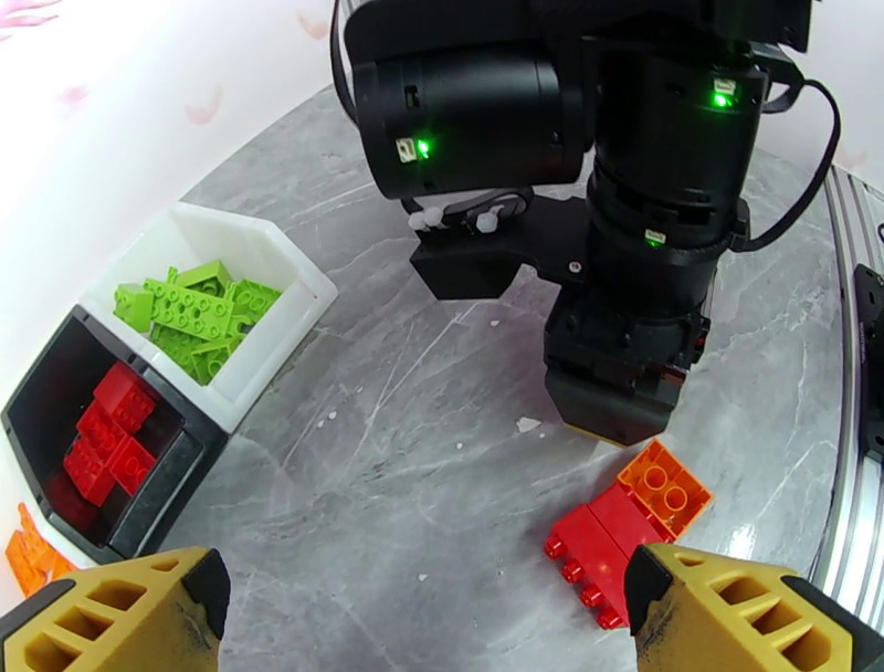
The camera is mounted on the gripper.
How much left-right adjustment before the fingers are lined up with the red block located at (120, 392)? Reply in plain English.
Answer: Something like 0.228 m to the left.
How far forward must the end effector still travel before its fingertips draw level with the red block located at (120, 392)? Reply in plain English.
Answer: Approx. 0.178 m.
